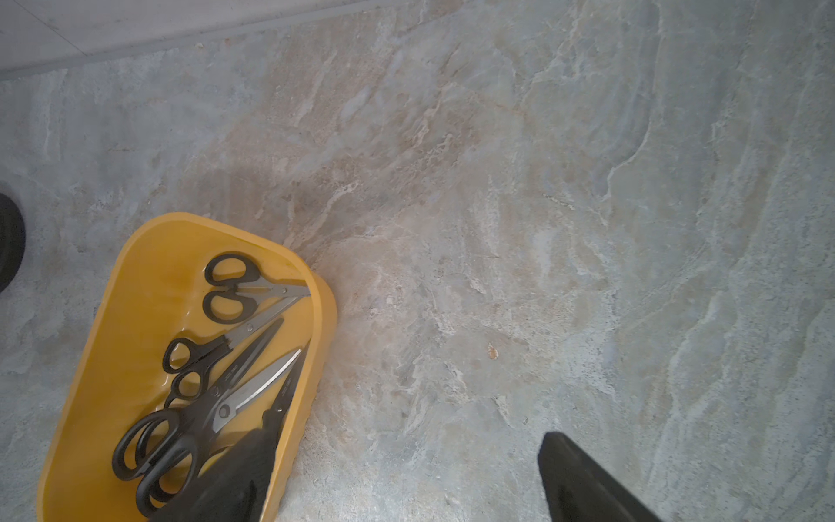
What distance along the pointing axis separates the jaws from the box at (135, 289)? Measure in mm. approximately 135 mm
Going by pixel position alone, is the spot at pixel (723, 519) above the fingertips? no
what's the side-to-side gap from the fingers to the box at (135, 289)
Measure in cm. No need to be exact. 21 cm left
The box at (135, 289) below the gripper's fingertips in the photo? no
